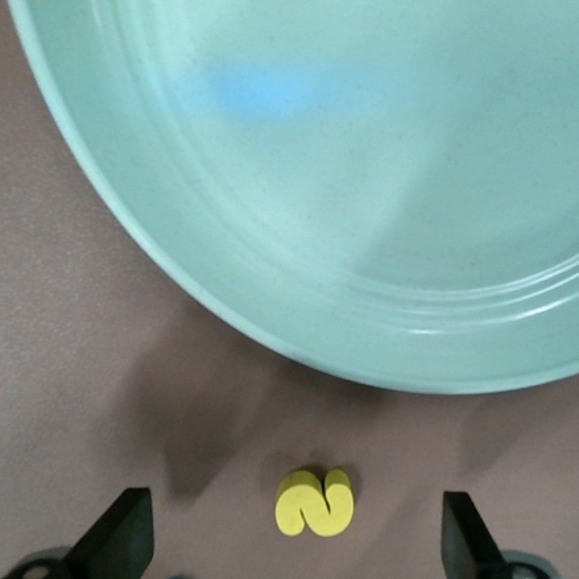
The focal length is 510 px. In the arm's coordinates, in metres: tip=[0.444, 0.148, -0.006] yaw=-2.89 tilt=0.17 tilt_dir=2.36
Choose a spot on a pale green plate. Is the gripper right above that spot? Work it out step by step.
Pale green plate: at (451, 197)
Spot straight below the gripper: (301, 504)
Offset right in the image ≈ 0.045 m
Offset up in the image ≈ 0.095 m
Image right, in the arm's axes = (cos(yaw), sin(yaw)) = (cos(-2.89), sin(-2.89)) = (-0.969, -0.249)
Image up, in the arm's axes = (-sin(yaw), cos(yaw)) = (0.249, -0.969)
Move = offset right × image right + offset up × image up = 0.045 × (-0.969, -0.249) + 0.095 × (0.249, -0.969) = (-0.020, -0.103) m
Goal = tip + move = (0.444, 0.148) + (-0.020, -0.103) = (0.424, 0.045) m
Length of the move = √((-0.020)² + (-0.103)²) = 0.105 m
Lined up (within 0.02 m)? 0.105 ≥ 0.02, so no
